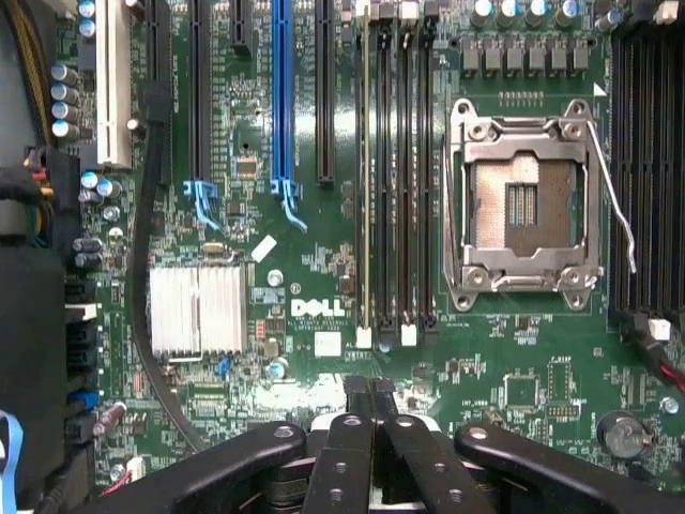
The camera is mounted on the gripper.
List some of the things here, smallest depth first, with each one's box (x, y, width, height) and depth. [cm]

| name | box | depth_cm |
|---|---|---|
| black plastic part | [74, 422, 232, 92] | 8.2 |
| black plastic part | [454, 424, 231, 90] | 8.4 |
| black plastic part | [0, 242, 66, 252] | 17.0 |
| blue expansion slot | [271, 0, 36, 232] | 19.6 |
| white expansion slot | [96, 0, 36, 168] | 19.7 |
| black plastic part | [230, 0, 23, 57] | 19.9 |
| black expansion slot | [144, 0, 29, 187] | 20.1 |
| silver capacitor | [50, 62, 29, 25] | 20.2 |
| silver capacitor | [50, 82, 29, 23] | 20.2 |
| black plastic part | [609, 24, 76, 306] | 20.2 |
| black expansion slot | [417, 15, 21, 330] | 20.3 |
| black cable | [126, 122, 83, 330] | 20.4 |
| silver CPU socket | [442, 99, 162, 213] | 20.4 |
| silver heat sink | [150, 267, 96, 91] | 20.4 |
| black expansion slot | [315, 0, 20, 185] | 20.4 |
| black expansion slot | [188, 0, 23, 182] | 20.5 |
| black expansion slot | [395, 29, 19, 295] | 20.5 |
| black expansion slot | [374, 22, 24, 324] | 20.5 |
| silver capacitor | [93, 402, 34, 35] | 20.6 |
| green motherboard | [83, 0, 602, 490] | 20.8 |

